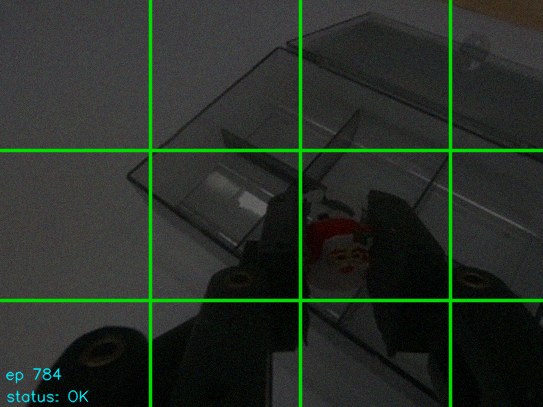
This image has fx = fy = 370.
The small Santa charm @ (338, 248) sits 9 centimeters from the camera.
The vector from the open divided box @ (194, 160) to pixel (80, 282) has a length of 9 centimeters.
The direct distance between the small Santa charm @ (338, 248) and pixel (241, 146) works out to 15 centimeters.
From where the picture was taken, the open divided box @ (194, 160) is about 22 centimeters away.
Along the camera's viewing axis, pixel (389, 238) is 8 centimeters out.
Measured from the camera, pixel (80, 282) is 21 centimeters away.
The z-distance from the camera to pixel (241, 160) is 23 centimeters.
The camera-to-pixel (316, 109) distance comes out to 25 centimeters.
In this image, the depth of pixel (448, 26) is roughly 29 centimeters.
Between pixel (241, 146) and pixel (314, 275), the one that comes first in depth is pixel (314, 275).
